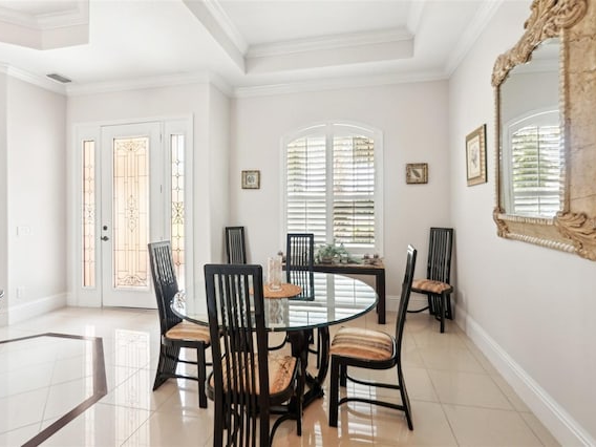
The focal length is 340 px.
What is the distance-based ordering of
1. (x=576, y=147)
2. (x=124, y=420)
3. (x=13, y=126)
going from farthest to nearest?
1. (x=13, y=126)
2. (x=124, y=420)
3. (x=576, y=147)

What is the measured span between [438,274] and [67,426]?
3.80 m

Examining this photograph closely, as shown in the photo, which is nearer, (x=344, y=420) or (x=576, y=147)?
(x=576, y=147)

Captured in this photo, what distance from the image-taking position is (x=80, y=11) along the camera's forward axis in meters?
3.33

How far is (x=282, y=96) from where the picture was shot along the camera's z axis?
4683mm

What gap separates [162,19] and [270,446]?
3.46 metres

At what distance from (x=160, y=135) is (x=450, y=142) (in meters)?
3.73

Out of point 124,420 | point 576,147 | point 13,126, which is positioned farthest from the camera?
point 13,126

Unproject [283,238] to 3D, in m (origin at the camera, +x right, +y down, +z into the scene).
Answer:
(-0.20, 0.21, 4.69)

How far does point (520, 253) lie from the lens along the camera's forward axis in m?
2.42

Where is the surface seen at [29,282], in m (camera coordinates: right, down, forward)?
(-3.40, 0.75, 4.16)

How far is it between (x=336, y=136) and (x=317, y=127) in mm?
293

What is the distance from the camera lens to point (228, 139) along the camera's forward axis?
478 centimetres

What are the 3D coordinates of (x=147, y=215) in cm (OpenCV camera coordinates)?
(-202, -11, 445)

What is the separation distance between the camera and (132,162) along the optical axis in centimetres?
449

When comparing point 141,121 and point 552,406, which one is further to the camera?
point 141,121

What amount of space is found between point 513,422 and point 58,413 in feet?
9.60

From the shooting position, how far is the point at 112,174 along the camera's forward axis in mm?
4541

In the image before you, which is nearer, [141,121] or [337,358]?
[337,358]

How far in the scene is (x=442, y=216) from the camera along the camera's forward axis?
4.35 meters

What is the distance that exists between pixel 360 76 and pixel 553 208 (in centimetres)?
310

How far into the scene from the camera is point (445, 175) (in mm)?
4331

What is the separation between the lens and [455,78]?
400 centimetres
